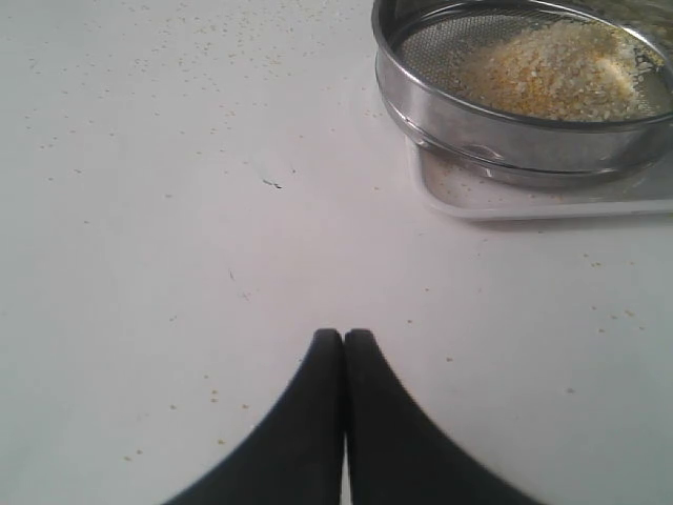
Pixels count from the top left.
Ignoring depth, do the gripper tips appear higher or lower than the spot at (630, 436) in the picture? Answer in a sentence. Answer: In the picture, the gripper tips appear higher than the spot at (630, 436).
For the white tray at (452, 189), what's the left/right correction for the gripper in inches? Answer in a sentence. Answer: To be in line with the white tray at (452, 189), the fingertips should slide 2.7 inches to the right.
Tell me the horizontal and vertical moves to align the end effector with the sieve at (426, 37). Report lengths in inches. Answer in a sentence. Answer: Aiming the tool tip at the sieve at (426, 37) without moving forward requires 2.6 inches to the right and 2.7 inches up.
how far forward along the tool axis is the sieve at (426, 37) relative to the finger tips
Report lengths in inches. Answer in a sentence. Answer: The approach-axis offset between the TCP and the sieve at (426, 37) is 12.1 inches.
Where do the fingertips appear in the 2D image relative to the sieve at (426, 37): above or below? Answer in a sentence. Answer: The fingertips appear below the sieve at (426, 37) in the 2D image.
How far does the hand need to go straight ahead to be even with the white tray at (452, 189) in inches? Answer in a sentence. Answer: The approach-axis offset between the TCP and the white tray at (452, 189) is 7.7 inches.
